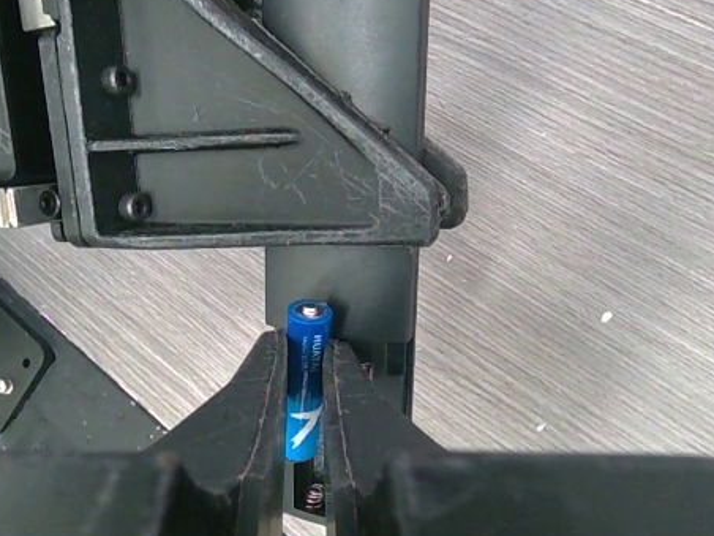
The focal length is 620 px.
From the viewpoint of this photo, the surface at column 239, row 345 is 34.8 cm away.
From the look of it, the surface at column 334, row 141 is 13.3 cm from the camera.
Going straight from the surface at column 334, row 141 to the surface at column 147, row 2 covers 5.5 cm.
In terms of distance to the camera, between the surface at column 147, row 2 and the surface at column 462, row 440 the larger belongs to the surface at column 462, row 440.
The surface at column 245, row 33 is at a depth of 12.9 cm.
The distance from the surface at column 462, row 440 to the surface at column 245, row 33 is 24.1 cm.
